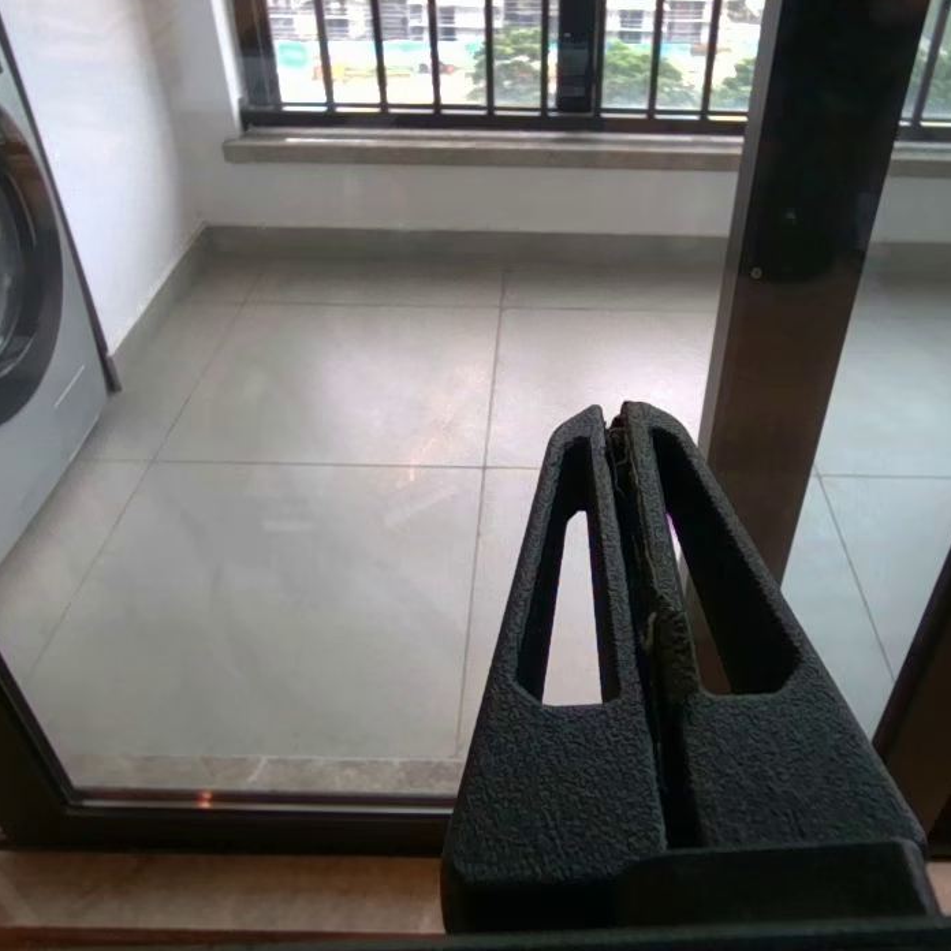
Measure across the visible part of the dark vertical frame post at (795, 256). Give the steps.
Real size ~ 8.9 cm
Opposite edges: (731, 240), (861, 273)
Apparent size = sqrt((861 - 731)**2 + (273 - 240)**2) = 134 px
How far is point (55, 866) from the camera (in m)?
0.96
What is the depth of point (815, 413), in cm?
65.9
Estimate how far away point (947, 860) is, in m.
1.03
